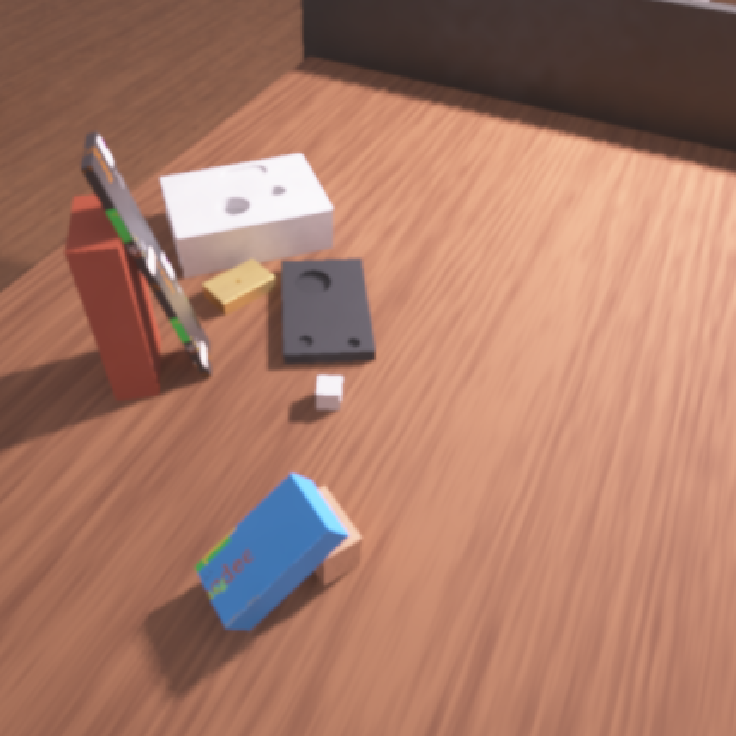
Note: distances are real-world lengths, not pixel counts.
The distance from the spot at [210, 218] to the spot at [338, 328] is 18.0 cm.
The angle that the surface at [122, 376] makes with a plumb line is 0°.
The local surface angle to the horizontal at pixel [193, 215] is 0°.
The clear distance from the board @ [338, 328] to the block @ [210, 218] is 1.9 cm.
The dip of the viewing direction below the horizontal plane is 48°.
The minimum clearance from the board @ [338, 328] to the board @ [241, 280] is 0.7 cm.
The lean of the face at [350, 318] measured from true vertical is 90°.
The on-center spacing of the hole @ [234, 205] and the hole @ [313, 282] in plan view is 11.2 cm.
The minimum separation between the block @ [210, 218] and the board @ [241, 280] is 1.0 cm.
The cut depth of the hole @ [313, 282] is 0.6 cm.
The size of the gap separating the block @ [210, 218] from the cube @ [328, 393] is 18.7 cm.
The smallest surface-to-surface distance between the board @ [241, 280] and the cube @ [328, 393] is 13.1 cm.
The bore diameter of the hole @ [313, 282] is 3.6 cm.
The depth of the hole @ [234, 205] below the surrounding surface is 1.5 cm.
